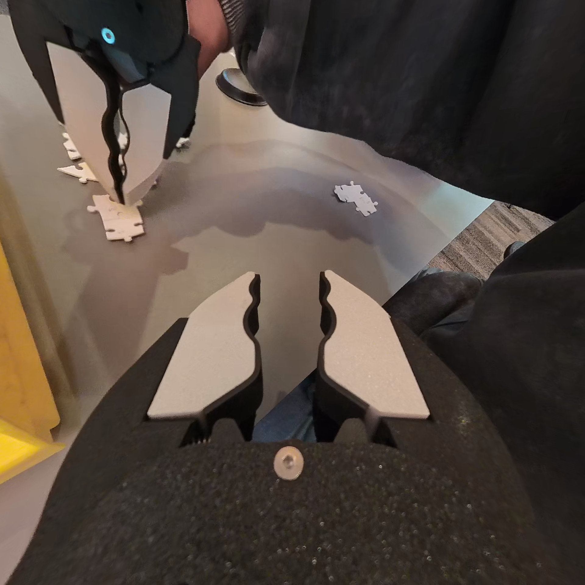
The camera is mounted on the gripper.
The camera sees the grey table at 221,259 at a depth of 24.1 cm.
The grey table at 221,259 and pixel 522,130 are 28.0 cm apart.
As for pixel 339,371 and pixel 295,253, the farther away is pixel 295,253.
